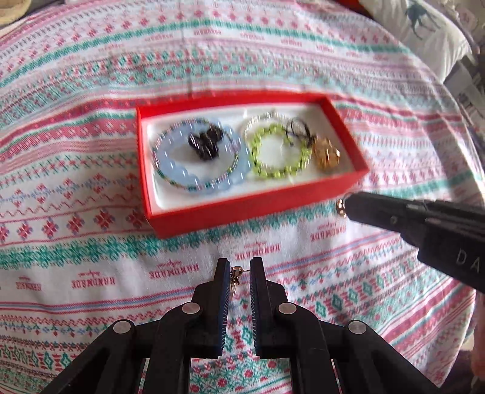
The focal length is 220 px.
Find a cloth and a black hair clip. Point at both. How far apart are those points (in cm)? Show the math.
Cloth: pixel (83, 263), depth ≈ 14.8 cm
Black hair clip: pixel (204, 144), depth ≈ 16.8 cm
Difference in the image plane ≈ 14.3 cm
Depth difference = 16.8 - 14.8 = 2.0 cm
Total distance = √(difference in the image plane² + depth difference²) = √(14.3² + 2.0²) = 14.4 cm
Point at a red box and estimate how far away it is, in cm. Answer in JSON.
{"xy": [167, 223], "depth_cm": 15.2}
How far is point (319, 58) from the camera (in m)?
0.319
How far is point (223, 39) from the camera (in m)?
0.267
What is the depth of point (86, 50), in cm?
21.6
